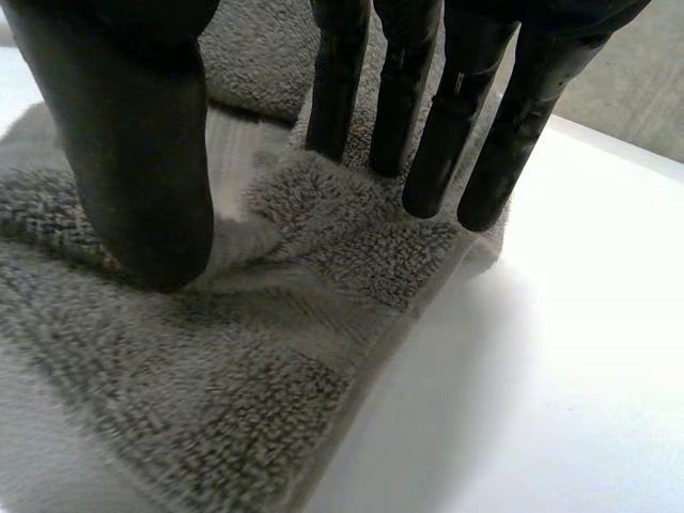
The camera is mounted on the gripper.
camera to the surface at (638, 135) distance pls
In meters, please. 0.592 meters, roughly.
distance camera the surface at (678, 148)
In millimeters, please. It's roughly 564 millimeters from the lens.
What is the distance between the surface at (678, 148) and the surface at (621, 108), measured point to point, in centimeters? About 9.1 centimeters.
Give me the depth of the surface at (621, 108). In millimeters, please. About 600 millimeters from the camera.
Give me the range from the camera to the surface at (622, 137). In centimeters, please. That's 60.5 centimeters.
